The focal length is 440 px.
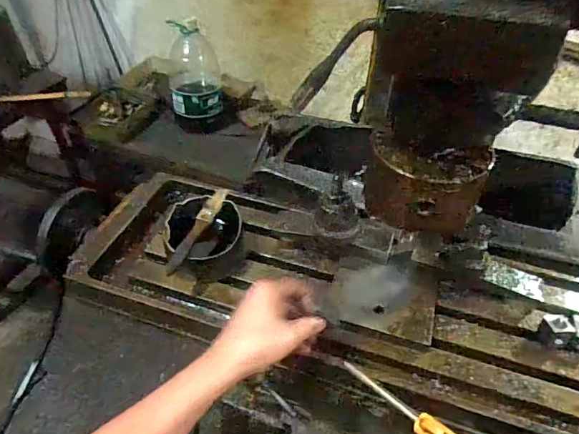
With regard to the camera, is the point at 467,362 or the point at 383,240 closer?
the point at 467,362

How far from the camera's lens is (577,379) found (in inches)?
19.40

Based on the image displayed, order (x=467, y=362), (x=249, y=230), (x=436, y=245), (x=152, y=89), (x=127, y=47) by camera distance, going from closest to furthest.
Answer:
(x=467, y=362) → (x=436, y=245) → (x=249, y=230) → (x=152, y=89) → (x=127, y=47)

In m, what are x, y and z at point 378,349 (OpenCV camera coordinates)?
(0.105, 0.158, 0.514)

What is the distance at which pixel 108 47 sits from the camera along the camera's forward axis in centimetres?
196.6

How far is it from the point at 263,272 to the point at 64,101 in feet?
4.348

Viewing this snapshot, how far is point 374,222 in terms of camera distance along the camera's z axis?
0.576 m

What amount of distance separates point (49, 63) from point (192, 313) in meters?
1.850

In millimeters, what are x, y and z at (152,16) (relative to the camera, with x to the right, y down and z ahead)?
(-633, -926, 2039)

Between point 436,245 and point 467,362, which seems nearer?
point 467,362

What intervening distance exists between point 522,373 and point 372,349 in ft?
0.572

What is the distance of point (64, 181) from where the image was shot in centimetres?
166.8

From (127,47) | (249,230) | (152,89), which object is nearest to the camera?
(249,230)

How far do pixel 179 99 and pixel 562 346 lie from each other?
4.337 ft

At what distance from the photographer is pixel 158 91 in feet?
5.889

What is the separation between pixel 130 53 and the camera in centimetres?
203.6

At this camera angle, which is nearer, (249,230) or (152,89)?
(249,230)

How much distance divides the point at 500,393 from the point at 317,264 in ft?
0.882

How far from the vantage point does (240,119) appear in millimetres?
1611

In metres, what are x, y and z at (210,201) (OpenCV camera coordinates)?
(-0.108, -0.020, 0.601)

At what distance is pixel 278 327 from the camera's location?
1.287 feet

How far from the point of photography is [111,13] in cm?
193.2

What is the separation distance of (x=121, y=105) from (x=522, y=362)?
1.572 metres
